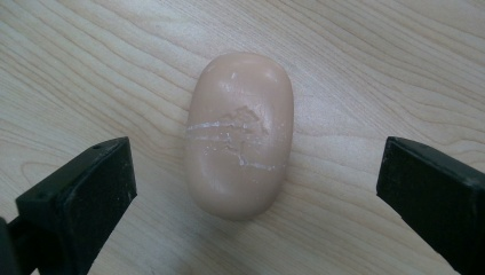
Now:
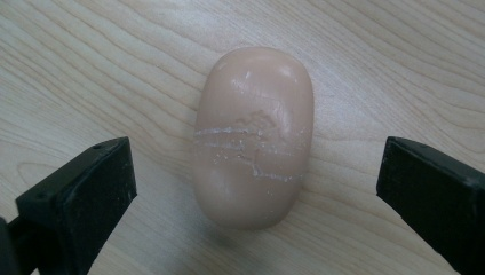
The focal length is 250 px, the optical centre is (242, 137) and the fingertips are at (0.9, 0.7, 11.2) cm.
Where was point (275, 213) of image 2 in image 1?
[260, 200]
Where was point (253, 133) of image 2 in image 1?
[239, 126]
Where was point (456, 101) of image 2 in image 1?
[422, 99]
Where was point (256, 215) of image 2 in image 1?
[244, 203]
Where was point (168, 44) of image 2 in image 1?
[163, 52]
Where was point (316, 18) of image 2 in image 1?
[294, 28]
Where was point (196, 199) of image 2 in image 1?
[188, 193]
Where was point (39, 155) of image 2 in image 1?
[43, 155]
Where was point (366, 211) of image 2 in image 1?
[347, 201]
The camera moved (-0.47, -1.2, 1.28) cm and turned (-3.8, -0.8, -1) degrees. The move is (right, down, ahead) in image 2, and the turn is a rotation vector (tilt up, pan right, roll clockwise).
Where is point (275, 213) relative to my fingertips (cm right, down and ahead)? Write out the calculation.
In image 1: (260, 200)
Lens distortion: small
With the camera's turn undone = (260, 200) rotated by (3.8, 0.8, 1) degrees = (262, 183)
Parallax in y = 183 - 213 = -30 px
Pixels from centre = 183 - 137 = 46 px
Depth = (focal length * move down - pixels from centre * move ahead) / parallax = (250 * (-1.2) - 46 * 1.28) / (-30) = (-300 - 58.88) / (-30) = -358.88 / (-30) = 12.0 cm
Right of the camera = (x - centre x) * depth / focal length = (275 - 242) * 12.0 / 250 = 1.6 cm
Down from the camera = (y - centre y) * depth / focal length = (213 - 137) * 12.0 / 250 = 3.6 cm
From the fingertips = (right, down, depth) - fingertips = (1.6, 3.6, 12.0) - (0.9, 0.7, 11.2) = (0.7, 2.9, 0.8) cm
Would closing now pinch that exact spot? no
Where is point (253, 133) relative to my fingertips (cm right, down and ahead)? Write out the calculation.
In image 1: (239, 126)
Lens distortion: small
With the camera's turn undone = (239, 126) rotated by (3.8, 0.8, 1) degrees = (243, 109)
Parallax in y = 109 - 133 = -24 px
Pixels from centre = 109 - 137 = -28 px
Depth = (focal length * move down - pixels from centre * move ahead) / parallax = (250 * (-1.2) - (-28) * 1.28) / (-24) = (-300 - (-35.84)) / (-24) = -264.16 / (-24) = 11.0 cm
Right of the camera = (x - centre x) * depth / focal length = (253 - 242) * 11.0 / 250 = 0.5 cm
Down from the camera = (y - centre y) * depth / focal length = (133 - 137) * 11.0 / 250 = -0.2 cm
From the fingertips = (right, down, depth) - fingertips = (0.5, -0.2, 11.0) - (0.9, 0.7, 11.2) = (-0.4, -0.9, -0.2) cm
Would closing now pinch that exact spot? yes
